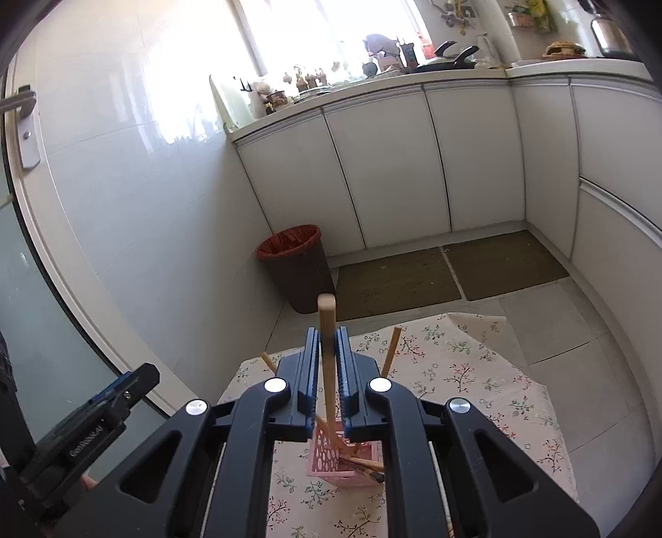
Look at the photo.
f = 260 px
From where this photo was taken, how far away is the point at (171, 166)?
61.2 centimeters
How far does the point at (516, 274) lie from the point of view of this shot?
80.0 centimeters
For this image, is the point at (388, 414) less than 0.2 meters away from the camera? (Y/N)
Y
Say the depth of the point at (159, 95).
53.5 centimeters
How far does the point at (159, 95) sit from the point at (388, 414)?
95.2 centimeters
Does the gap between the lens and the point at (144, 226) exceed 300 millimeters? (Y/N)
Y
